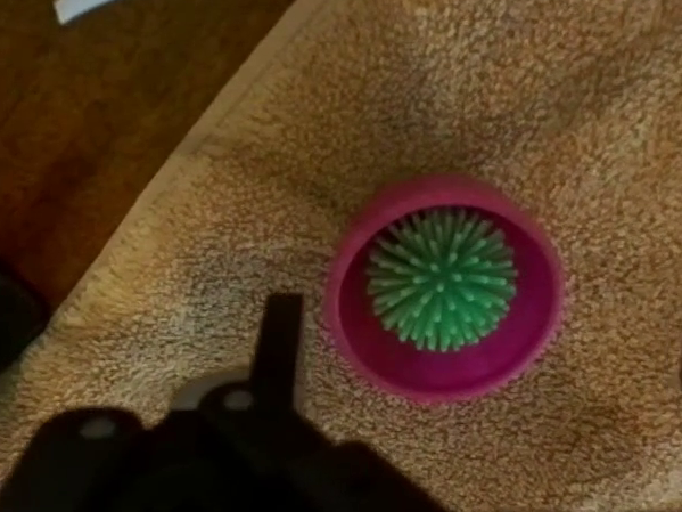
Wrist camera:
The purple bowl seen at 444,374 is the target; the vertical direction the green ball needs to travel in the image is down.
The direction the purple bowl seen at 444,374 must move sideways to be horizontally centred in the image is left.
